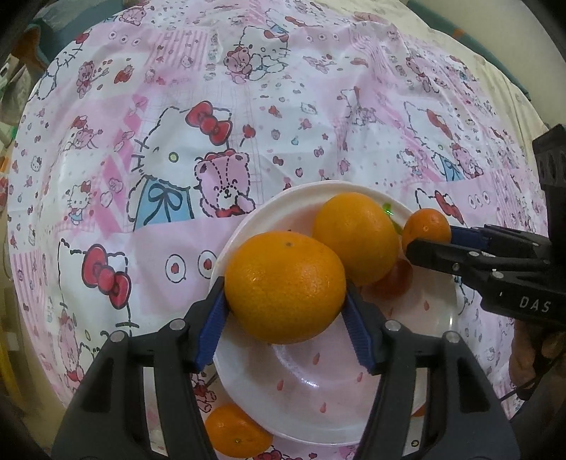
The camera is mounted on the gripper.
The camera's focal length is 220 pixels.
**Always grabbing the rightmost remaining item in view, which of the large orange at (286, 281) or the red cherry tomato at (393, 285) gets picked second?**
The large orange

**From the camera's view, which side of the large orange at (286, 281) should I push, left or right, to slide it toward the red cherry tomato at (393, 285)?**
Left

**In a depth image where larger numbers mean farther from the camera, which would have the smaller value, the large orange at (286, 281) or the red cherry tomato at (393, 285)?**
The large orange

